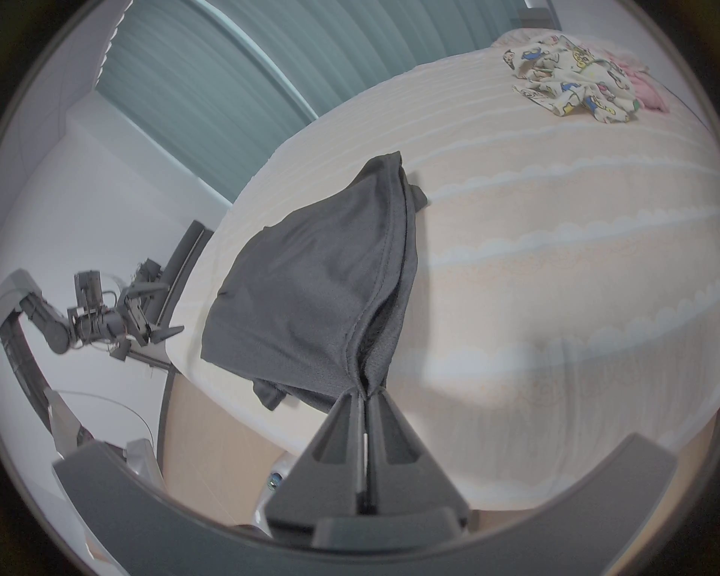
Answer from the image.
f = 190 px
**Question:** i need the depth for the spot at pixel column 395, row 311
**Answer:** I'd estimate 4.9 in.

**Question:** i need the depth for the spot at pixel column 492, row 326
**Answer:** I'd estimate 3.9 in.

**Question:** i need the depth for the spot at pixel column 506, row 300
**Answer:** I'd estimate 4.0 in.

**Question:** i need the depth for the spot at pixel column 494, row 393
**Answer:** I'd estimate 3.3 in.

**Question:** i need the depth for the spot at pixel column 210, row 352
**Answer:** I'd estimate 9.0 in.

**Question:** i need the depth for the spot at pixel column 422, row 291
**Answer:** I'd estimate 5.3 in.

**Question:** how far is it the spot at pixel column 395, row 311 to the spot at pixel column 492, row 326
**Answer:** I'd say 2.4 in.

